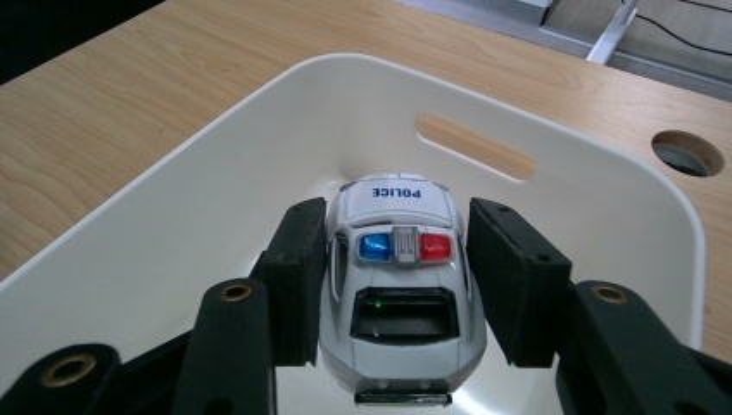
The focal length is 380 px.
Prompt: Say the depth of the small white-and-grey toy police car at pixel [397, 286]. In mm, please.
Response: 77 millimetres

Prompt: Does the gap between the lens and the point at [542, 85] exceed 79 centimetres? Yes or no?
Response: no

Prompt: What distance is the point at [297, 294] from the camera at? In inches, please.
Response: 2.8 inches

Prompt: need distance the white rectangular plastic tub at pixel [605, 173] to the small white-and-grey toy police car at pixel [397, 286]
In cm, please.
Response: 14.2 centimetres

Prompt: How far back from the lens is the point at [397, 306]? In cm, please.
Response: 7.6 centimetres

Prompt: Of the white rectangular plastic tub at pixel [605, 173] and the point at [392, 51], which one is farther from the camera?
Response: the point at [392, 51]

